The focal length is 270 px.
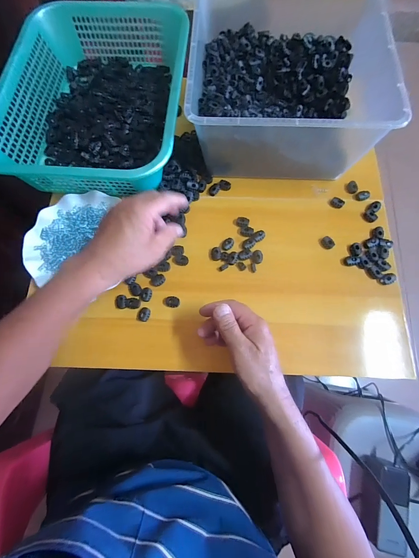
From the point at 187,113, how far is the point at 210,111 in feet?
0.219

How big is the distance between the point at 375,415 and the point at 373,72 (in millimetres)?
629

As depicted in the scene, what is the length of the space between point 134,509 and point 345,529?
223 mm

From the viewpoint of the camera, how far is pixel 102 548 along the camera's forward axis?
0.223 metres

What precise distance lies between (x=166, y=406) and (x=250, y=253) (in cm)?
31.7

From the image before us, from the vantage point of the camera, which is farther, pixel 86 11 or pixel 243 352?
pixel 86 11

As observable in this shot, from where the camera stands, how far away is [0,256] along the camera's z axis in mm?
589

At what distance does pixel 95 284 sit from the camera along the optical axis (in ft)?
0.951

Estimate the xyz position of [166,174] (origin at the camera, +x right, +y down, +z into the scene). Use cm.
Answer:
(-7.5, -18.1, 46.2)

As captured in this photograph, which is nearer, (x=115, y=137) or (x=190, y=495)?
(x=190, y=495)

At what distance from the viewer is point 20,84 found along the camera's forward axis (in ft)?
1.529

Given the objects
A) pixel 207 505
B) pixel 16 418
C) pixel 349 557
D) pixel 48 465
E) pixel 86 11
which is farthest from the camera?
pixel 16 418

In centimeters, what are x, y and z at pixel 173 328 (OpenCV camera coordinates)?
(-5.5, 7.6, 41.0)

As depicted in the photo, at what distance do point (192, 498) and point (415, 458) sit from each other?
470mm

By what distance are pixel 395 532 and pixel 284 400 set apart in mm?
422

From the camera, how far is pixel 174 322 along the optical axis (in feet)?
1.352

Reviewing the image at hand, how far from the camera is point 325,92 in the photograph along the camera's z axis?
49.2 cm

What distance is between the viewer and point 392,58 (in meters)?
0.378

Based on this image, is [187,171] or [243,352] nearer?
[243,352]

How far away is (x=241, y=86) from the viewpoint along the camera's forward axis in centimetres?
48.0

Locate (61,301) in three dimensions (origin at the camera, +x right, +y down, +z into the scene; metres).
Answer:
(-0.156, 0.024, 0.280)

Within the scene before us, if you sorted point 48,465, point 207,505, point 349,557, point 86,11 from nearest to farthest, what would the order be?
point 349,557
point 207,505
point 48,465
point 86,11

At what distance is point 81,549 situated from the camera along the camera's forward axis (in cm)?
21.1
